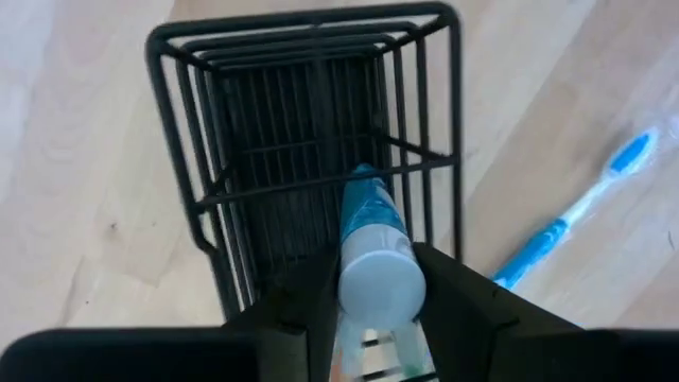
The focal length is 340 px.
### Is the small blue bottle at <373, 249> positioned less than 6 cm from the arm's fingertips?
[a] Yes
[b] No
a

